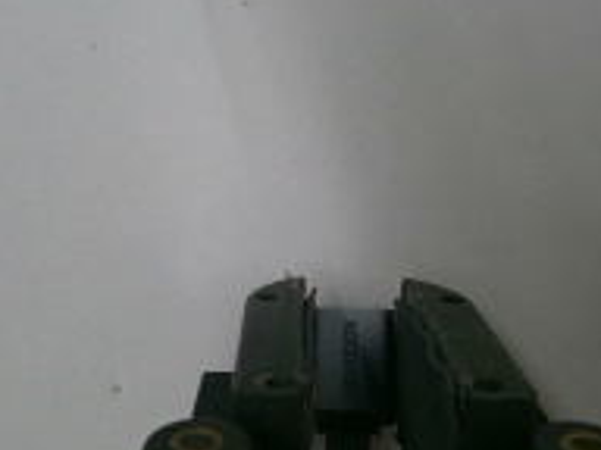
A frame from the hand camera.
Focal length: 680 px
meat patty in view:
No.
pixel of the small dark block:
(349, 364)
